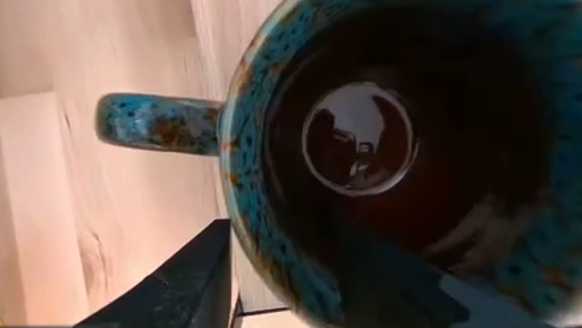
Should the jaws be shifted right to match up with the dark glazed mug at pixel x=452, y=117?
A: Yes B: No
A

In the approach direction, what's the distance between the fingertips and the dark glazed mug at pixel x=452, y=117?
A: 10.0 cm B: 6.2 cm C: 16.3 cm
B

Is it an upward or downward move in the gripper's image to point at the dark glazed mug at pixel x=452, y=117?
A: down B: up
B

